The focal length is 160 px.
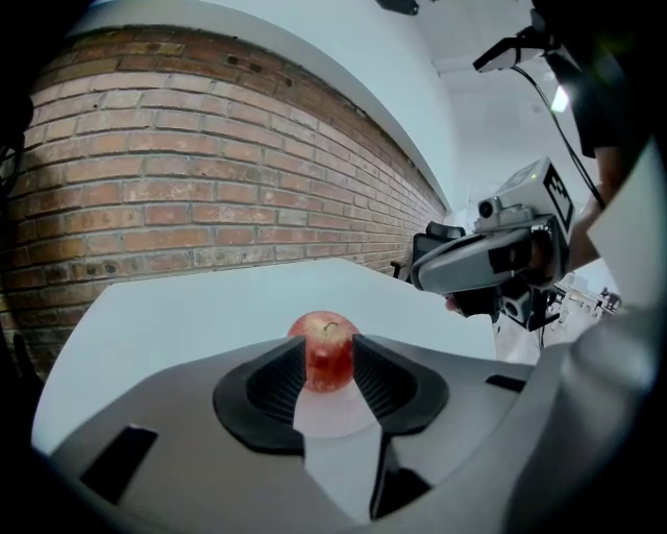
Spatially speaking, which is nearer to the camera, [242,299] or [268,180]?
[242,299]

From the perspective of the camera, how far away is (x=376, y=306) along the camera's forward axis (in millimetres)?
334

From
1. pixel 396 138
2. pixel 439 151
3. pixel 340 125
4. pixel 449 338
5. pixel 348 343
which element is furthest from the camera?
pixel 439 151

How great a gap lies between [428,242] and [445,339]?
1.18 m

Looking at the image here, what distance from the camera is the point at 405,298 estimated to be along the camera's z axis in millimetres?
382

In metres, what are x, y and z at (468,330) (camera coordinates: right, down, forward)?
(0.287, 0.138, 0.259)

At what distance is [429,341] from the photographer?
0.755 feet

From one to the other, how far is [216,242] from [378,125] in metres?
0.90

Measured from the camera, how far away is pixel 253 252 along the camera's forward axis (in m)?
0.44

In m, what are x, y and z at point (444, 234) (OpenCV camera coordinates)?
(0.923, -0.258, 1.135)

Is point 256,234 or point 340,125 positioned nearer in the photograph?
point 256,234

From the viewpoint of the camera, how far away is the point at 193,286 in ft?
0.93

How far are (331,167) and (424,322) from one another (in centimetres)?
58.7

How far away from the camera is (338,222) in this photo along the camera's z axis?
25.45 inches

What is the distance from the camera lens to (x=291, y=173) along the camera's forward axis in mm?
446

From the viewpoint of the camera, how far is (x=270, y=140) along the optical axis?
0.37 metres

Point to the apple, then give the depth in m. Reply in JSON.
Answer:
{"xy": [330, 352], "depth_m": 0.120}

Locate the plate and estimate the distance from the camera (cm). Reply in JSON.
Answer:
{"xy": [336, 410], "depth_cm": 12.1}

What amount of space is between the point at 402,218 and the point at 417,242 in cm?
30.0
